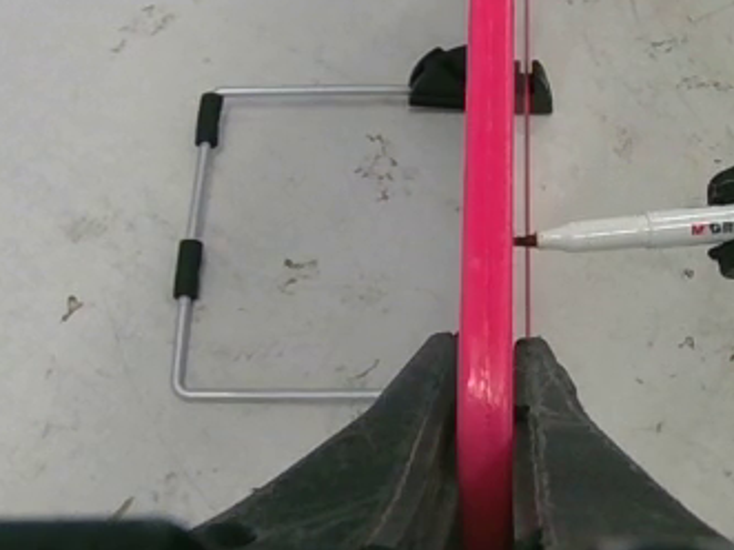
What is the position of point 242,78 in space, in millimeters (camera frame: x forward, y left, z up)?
(491, 60, 98)

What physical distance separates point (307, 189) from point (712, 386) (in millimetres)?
211

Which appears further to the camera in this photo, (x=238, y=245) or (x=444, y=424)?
(x=238, y=245)

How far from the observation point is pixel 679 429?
1.365 ft

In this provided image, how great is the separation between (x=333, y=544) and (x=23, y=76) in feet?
1.502

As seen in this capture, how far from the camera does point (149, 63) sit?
19.41 inches

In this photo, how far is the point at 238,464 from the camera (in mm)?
406

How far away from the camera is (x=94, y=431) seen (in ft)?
1.348

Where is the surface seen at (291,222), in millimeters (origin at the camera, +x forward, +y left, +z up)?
(456, 33, 24)

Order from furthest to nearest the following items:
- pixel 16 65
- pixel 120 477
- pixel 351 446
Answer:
pixel 16 65, pixel 120 477, pixel 351 446

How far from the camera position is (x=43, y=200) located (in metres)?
0.457

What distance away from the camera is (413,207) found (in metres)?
0.461

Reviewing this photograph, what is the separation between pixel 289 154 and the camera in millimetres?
472

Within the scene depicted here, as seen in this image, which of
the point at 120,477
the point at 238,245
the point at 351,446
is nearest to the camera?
the point at 351,446

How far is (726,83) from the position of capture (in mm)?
503

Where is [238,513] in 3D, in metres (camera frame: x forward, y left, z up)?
(0.084, 0.010, -0.020)

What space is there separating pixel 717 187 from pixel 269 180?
0.266m

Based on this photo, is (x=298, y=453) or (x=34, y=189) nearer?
(x=298, y=453)

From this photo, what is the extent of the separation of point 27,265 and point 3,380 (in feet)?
0.172

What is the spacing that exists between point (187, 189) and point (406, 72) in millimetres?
126

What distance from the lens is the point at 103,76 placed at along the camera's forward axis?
489mm

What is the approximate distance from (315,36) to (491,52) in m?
0.409
